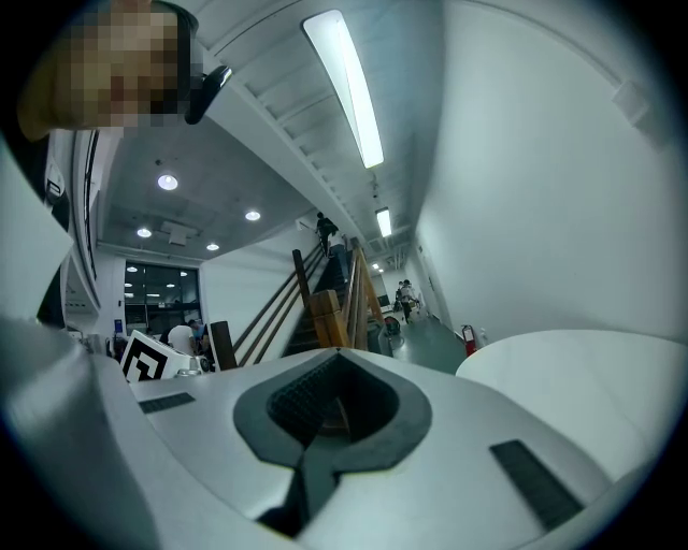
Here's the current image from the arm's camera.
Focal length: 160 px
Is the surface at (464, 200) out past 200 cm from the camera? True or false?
False
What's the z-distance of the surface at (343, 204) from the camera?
247.2 cm
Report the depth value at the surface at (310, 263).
436.2 cm
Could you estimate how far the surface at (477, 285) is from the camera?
132.3 cm
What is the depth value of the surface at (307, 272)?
418.5 cm
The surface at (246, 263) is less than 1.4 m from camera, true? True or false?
False
